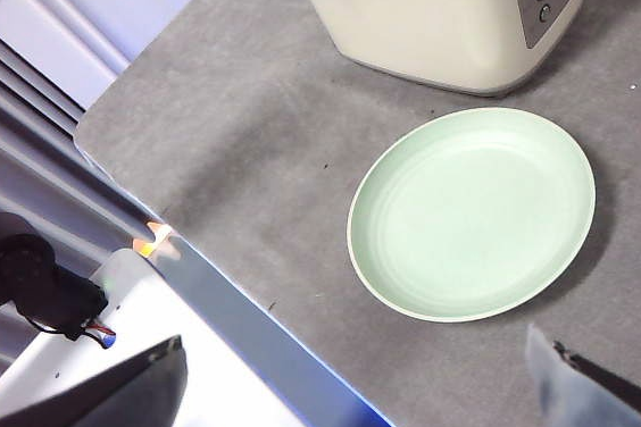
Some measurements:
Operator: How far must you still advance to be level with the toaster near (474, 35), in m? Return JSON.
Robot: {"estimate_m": 0.323}
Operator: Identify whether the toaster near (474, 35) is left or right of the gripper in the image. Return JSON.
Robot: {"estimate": "right"}
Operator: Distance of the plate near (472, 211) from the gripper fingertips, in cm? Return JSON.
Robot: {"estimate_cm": 31.2}
